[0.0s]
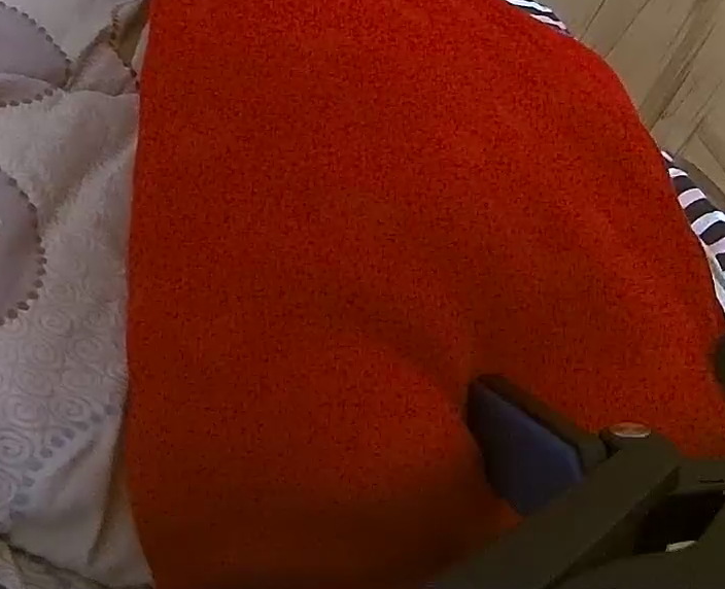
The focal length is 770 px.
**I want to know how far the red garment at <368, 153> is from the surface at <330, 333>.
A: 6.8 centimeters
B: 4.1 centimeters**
B

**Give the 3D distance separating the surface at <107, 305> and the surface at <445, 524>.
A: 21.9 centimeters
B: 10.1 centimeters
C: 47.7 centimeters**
B

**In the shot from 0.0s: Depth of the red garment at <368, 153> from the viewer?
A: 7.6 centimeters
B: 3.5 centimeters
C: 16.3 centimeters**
C

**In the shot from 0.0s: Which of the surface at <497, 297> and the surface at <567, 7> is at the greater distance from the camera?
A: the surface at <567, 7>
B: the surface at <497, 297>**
A

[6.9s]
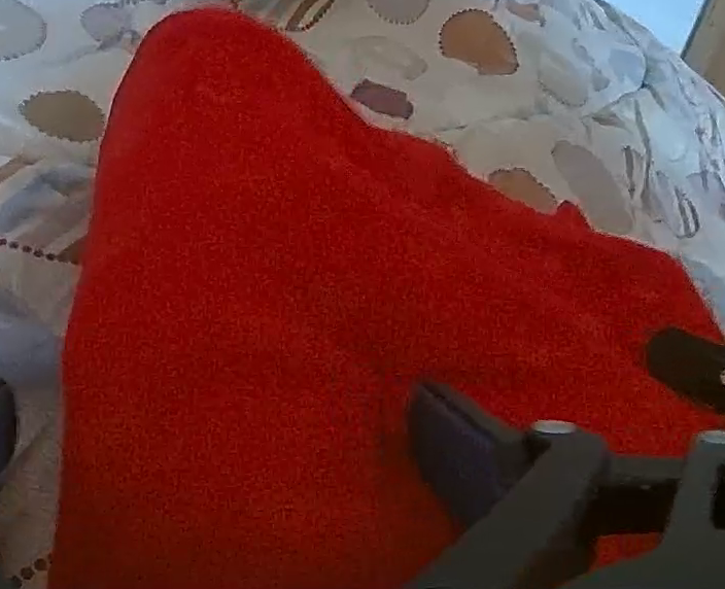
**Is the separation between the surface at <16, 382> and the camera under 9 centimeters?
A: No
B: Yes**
A

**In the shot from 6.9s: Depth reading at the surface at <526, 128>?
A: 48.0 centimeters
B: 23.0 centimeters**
A

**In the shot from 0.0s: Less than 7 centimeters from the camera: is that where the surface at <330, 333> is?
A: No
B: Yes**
A

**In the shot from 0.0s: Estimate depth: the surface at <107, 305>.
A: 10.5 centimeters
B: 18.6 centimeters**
B

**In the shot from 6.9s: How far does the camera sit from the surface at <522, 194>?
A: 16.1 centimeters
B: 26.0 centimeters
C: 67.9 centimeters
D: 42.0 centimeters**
D

